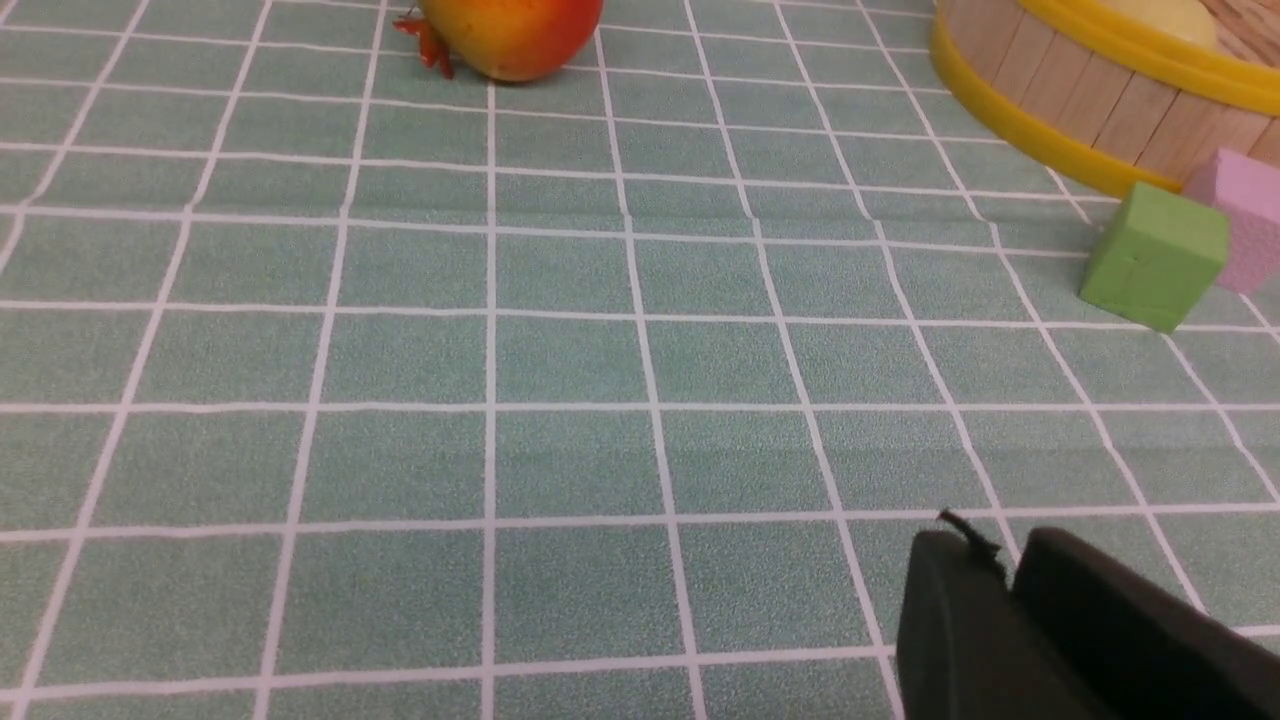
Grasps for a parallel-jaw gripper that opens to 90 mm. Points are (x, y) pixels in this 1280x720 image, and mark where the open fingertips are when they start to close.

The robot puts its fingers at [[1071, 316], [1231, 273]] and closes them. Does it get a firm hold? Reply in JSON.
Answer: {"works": false, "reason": "blocked"}

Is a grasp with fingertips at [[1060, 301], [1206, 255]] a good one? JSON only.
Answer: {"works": false, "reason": "blocked"}

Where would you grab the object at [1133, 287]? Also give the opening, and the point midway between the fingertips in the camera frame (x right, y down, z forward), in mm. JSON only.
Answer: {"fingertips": [[1059, 246], [1217, 308]], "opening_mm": 57, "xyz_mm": [178, -34, 328]}

